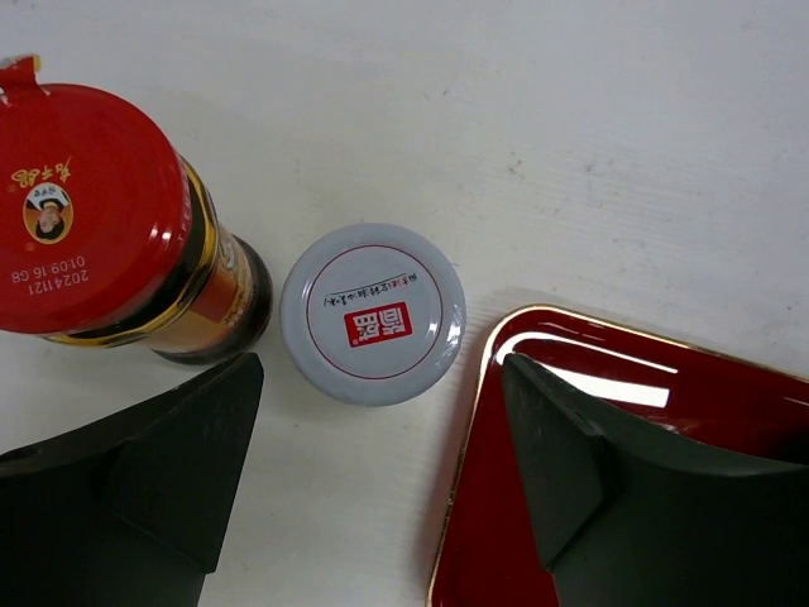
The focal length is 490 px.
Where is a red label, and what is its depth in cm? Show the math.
Position in the image: (372, 325)
Edge pixels: (346, 331), (408, 317)
Size in pixels = sqrt((408 - 346)**2 + (331 - 317)**2) = 64 px
Real size ~ 2.1 cm
Depth = focal length * real size / size in pixels = 490 * 2.1 / 64 = 16.1 cm
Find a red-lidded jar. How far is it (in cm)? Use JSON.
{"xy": [119, 256], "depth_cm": 12.1}
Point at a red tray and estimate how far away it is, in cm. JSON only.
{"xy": [717, 398], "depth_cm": 25.5}
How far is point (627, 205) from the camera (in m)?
0.275
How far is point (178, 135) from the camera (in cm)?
26.8
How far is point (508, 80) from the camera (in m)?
0.285
